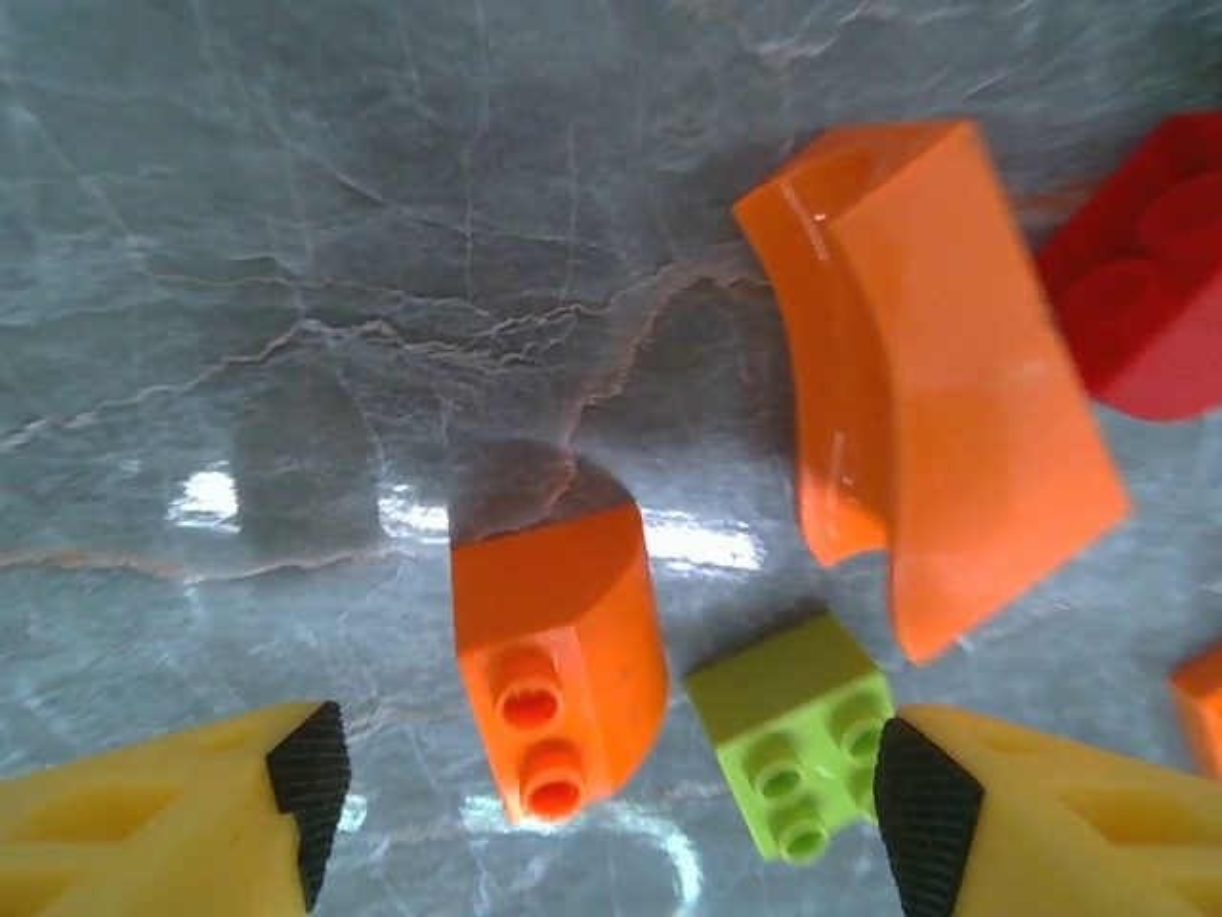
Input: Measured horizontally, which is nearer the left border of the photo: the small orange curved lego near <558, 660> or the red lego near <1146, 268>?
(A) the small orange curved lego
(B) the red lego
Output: A
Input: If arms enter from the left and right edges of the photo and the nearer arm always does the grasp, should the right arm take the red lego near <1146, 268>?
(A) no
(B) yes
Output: B
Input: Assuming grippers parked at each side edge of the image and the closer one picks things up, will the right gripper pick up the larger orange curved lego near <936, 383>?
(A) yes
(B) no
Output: A
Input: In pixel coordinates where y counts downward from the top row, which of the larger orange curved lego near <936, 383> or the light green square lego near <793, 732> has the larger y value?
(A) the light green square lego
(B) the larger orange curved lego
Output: A
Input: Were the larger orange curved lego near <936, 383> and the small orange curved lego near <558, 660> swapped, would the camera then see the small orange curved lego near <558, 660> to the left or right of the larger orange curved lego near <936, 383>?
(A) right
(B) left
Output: A
